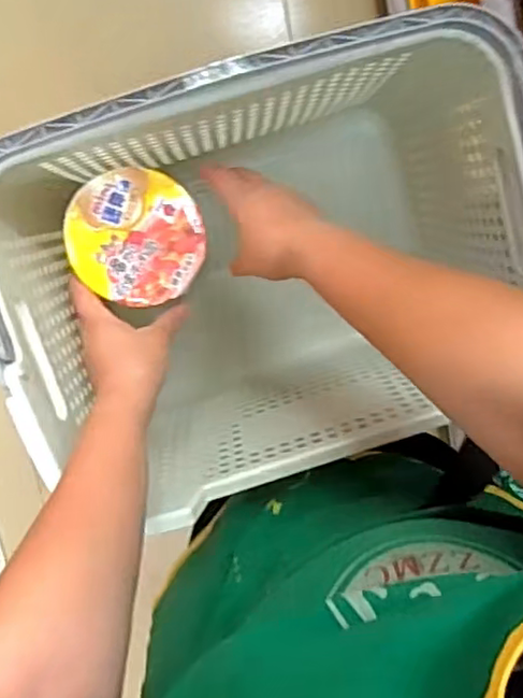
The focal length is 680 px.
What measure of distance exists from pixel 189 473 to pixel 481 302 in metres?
0.32

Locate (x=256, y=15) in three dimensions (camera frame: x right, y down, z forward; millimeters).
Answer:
(-9, -545, 1093)

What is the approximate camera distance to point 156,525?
0.49m

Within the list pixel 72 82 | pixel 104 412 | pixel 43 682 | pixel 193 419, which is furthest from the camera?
pixel 72 82

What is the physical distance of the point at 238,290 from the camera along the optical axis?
0.77m

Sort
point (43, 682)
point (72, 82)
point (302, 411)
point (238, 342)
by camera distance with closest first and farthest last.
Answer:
point (43, 682) < point (302, 411) < point (238, 342) < point (72, 82)

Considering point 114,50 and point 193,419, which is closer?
point 193,419

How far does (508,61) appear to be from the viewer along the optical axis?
42.9cm

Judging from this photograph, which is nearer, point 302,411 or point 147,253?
point 147,253

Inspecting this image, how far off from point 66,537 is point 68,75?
3.158 ft

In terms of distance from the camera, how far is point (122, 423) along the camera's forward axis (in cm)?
45.9

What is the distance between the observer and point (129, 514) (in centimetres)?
42.4

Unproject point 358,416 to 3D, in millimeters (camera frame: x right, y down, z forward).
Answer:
(79, 55, 557)

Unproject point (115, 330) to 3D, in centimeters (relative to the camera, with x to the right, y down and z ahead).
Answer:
(-10.8, -1.4, 50.8)

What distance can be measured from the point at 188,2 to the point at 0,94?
1.137 ft

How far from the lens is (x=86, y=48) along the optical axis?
1129mm

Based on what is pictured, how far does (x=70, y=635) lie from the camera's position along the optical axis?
348 mm

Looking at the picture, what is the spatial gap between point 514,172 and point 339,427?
233 mm

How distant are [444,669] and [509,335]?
0.15 meters

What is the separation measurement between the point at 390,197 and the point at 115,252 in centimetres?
30.9

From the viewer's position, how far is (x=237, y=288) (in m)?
0.77

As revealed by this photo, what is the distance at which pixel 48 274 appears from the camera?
0.54 meters

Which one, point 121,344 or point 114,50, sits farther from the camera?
point 114,50
